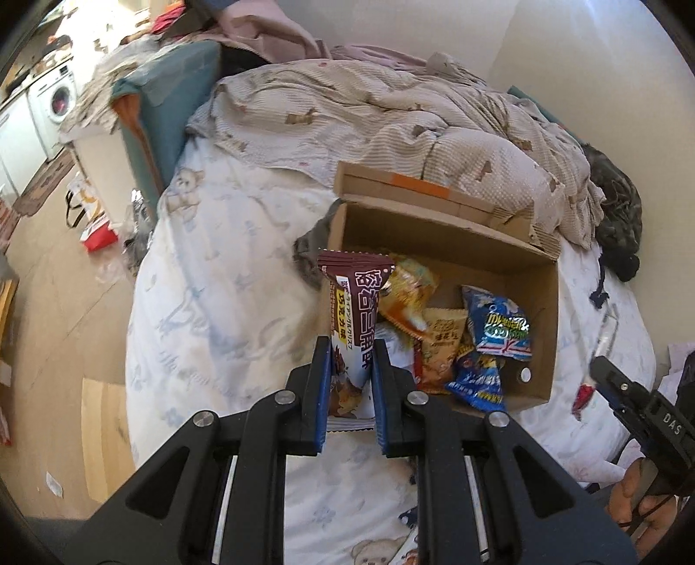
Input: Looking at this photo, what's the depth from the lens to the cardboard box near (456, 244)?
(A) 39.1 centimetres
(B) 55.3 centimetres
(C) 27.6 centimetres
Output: (C)
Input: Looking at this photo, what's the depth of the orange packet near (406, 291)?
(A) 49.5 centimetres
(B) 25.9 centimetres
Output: (B)
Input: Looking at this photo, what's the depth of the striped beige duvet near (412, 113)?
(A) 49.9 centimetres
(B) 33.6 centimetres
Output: (A)
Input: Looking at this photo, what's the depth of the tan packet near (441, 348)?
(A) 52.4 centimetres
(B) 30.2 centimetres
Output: (B)
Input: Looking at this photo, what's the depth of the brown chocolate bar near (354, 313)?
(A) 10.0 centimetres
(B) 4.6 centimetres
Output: (A)
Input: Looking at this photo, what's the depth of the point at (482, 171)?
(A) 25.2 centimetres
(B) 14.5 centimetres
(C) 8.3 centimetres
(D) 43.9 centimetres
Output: (D)
